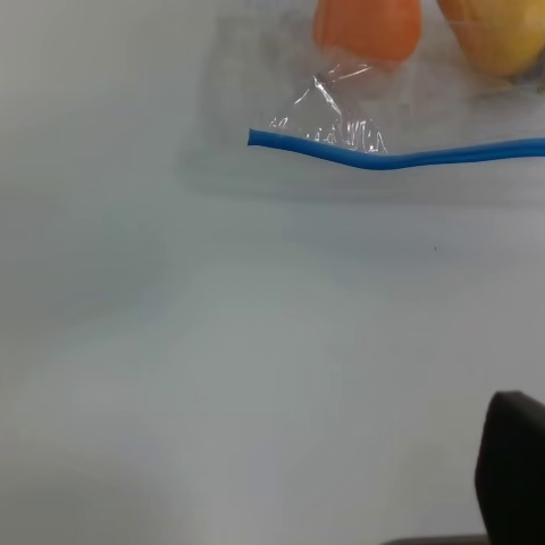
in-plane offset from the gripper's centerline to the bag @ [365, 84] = 4.4 in right, 0.2 in up
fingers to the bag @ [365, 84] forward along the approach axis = 17.0 in
